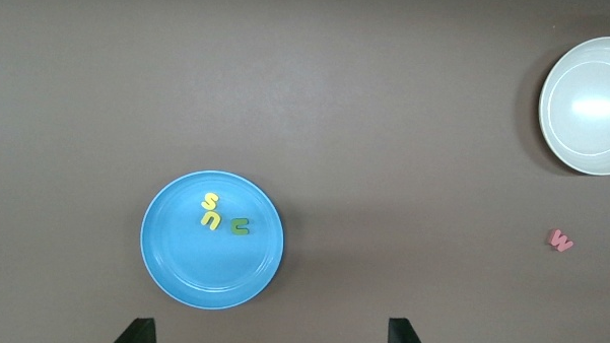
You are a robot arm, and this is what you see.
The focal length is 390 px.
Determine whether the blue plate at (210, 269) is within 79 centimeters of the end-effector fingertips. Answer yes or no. Yes.
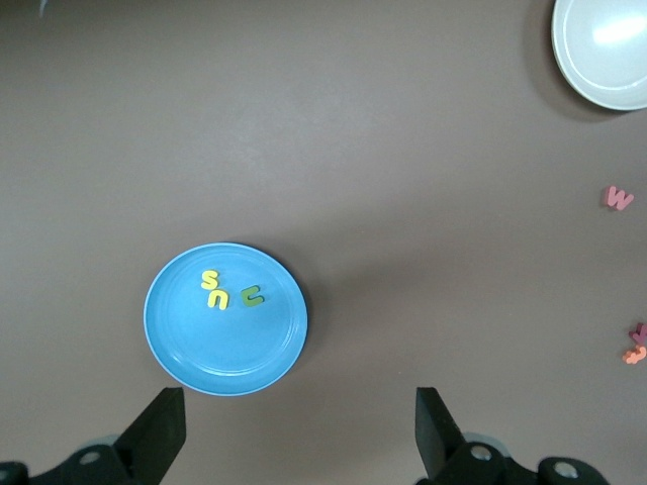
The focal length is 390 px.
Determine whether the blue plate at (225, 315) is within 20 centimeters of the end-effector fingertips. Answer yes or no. No.
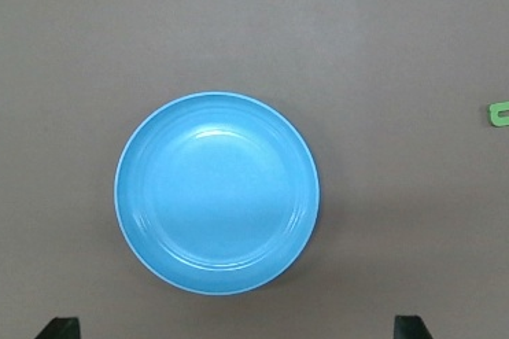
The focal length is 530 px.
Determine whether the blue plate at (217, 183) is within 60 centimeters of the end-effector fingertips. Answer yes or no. Yes.
